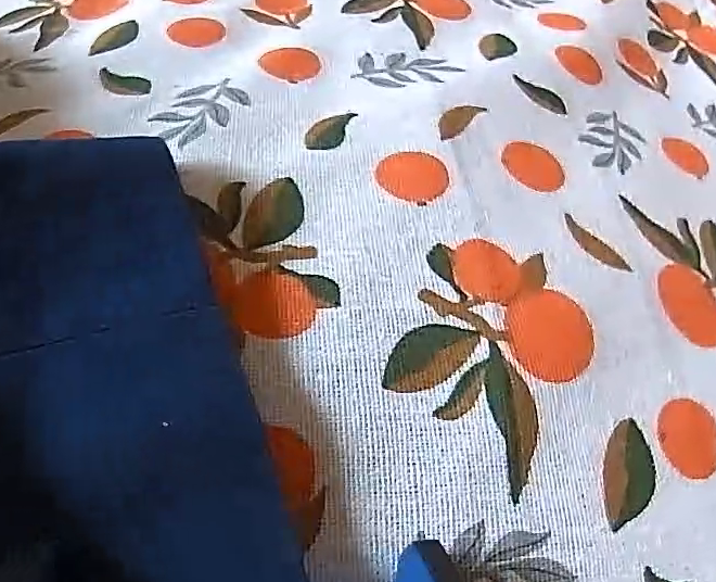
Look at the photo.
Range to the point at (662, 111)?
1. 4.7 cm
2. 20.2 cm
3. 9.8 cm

2

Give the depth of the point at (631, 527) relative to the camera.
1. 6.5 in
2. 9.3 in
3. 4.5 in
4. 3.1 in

3

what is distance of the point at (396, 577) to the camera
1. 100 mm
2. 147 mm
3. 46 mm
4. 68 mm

1

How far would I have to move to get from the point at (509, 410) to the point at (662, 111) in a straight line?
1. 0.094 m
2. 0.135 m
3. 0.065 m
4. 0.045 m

2

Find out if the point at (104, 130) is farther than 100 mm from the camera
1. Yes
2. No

1

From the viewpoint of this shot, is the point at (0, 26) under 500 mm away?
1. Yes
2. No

1

